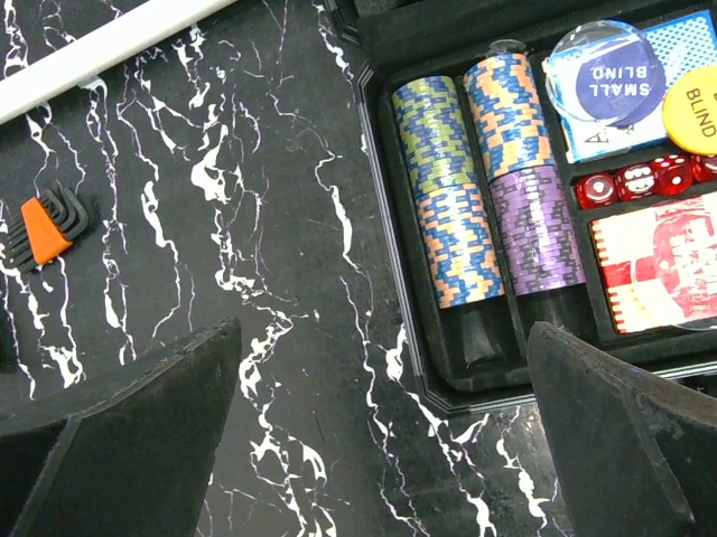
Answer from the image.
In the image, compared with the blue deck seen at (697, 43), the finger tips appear lower.
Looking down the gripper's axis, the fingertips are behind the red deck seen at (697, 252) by 9.0 cm.
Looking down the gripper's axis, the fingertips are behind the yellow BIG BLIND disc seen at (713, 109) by 15.3 cm.
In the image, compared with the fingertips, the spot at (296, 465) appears lower.
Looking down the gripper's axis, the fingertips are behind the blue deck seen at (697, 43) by 18.8 cm.
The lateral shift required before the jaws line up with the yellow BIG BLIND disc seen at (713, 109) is 17.7 cm to the right.
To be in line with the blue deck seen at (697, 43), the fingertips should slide 17.4 cm to the right.
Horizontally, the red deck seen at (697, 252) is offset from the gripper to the right.
